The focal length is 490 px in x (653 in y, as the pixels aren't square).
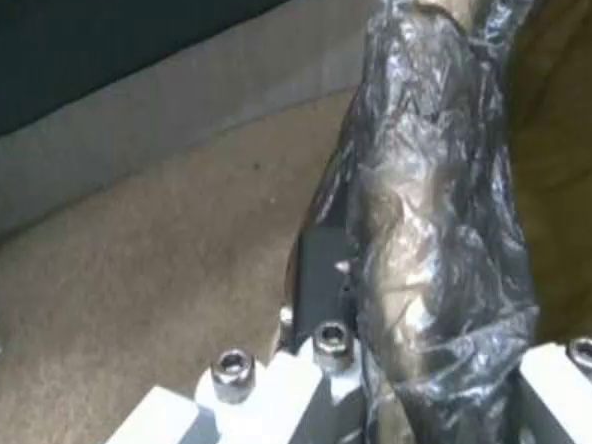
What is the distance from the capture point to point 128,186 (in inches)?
21.27

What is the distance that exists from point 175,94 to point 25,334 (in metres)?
0.219

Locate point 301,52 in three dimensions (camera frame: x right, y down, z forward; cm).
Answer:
(0.6, -12.4, 48.8)

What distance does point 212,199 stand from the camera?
1.719 ft

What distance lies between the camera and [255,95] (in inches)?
19.82

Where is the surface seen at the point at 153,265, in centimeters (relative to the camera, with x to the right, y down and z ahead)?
(-14.0, 3.3, 49.4)

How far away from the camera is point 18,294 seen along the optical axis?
19.03 inches

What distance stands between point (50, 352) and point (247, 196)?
21.7 cm

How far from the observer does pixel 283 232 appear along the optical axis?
506 mm

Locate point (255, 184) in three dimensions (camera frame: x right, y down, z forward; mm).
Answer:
(-42, -29, 531)

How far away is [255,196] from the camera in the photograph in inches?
20.66

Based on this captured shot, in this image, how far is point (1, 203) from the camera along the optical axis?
0.469m

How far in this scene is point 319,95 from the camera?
1.753 feet

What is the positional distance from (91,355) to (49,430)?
57mm

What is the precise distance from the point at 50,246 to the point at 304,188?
0.854ft

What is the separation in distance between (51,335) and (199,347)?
0.140m

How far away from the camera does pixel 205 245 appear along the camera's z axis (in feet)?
1.650

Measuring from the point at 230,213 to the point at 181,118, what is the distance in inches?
3.42
